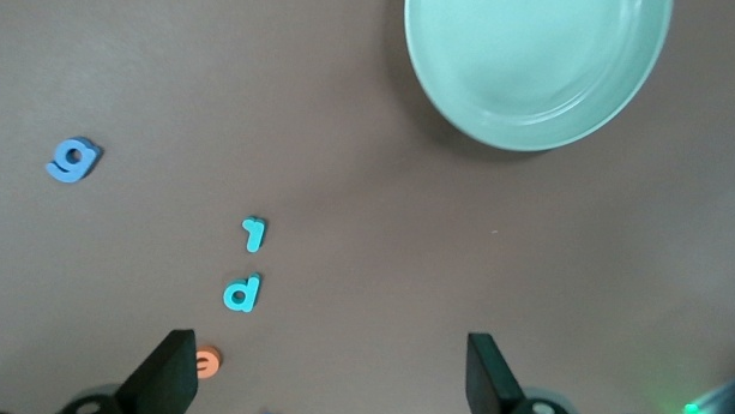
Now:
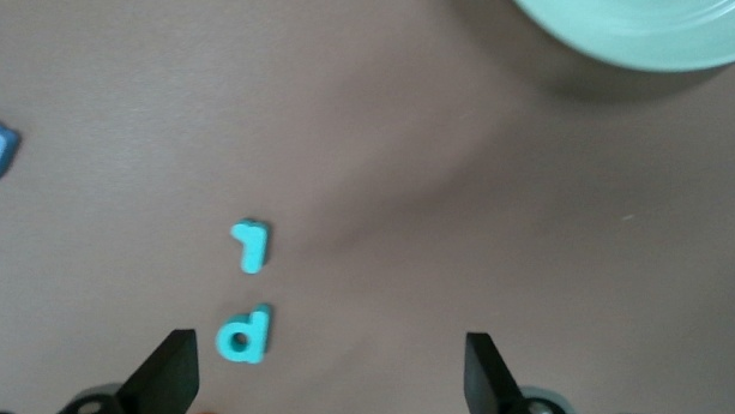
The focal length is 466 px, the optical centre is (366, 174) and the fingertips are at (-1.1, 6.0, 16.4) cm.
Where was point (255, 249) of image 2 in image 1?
[256, 236]
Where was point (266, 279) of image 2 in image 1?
[261, 256]
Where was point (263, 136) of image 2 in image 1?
[268, 162]
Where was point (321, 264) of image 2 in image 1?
[299, 248]
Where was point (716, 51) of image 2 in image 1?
[546, 140]
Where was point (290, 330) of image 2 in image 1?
[273, 291]
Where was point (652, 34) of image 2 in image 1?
[509, 126]
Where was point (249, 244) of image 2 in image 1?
[252, 233]
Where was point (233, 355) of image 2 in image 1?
[233, 306]
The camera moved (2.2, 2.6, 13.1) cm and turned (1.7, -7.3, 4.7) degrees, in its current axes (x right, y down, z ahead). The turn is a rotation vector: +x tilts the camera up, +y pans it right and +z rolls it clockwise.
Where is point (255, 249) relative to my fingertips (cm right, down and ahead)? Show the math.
In image 1: (256, 236)
Lens distortion: small
Without the rotation = (256, 236) rotated by (-1.7, 7.3, -4.7) degrees = (323, 255)
Shift in x = 323 - 255 = 68 px
Pixels from centre = 323 - 366 = -43 px
Depth = (focal length × move right - pixels from centre × move ahead) / shift = (466 × 2.2 - (-43) × 13.1) / 68 = (1025.2 - (-563.3)) / 68 = 1588.5 / 68 = 23.4 cm
Right of the camera = (x - centre x) × depth / focal length = (255 - 366) × 23.4 / 466 = -5.6 cm
Down from the camera = (y - centre y) × depth / focal length = (249 - 174) × 23.4 / 466 = 3.8 cm
Offset = (right, down, depth) - fingertips = (-5.6, 3.8, 23.4) - (-1.1, 6.0, 16.4) = (-4.5, -2.2, 7.0) cm
Between the fingers? no
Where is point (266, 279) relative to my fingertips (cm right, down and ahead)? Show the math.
In image 1: (261, 256)
Lens distortion: small
Without the rotation = (261, 256) rotated by (-1.7, 7.3, -4.7) degrees = (329, 274)
Shift in x = 329 - 266 = 63 px
Pixels from centre = 329 - 366 = -37 px
Depth = (focal length × move right - pixels from centre × move ahead) / shift = (466 × 2.2 - (-37) × 13.1) / 63 = (1025.2 - (-484.7)) / 63 = 1509.9 / 63 = 24.0 cm
Right of the camera = (x - centre x) × depth / focal length = (266 - 366) × 24.0 / 466 = -5.2 cm
Down from the camera = (y - centre y) × depth / focal length = (279 - 174) × 24.0 / 466 = 5.4 cm
Offset = (right, down, depth) - fingertips = (-5.2, 5.4, 24.0) - (-1.1, 6.0, 16.4) = (-4.1, -0.6, 7.6) cm
Between the fingers? no
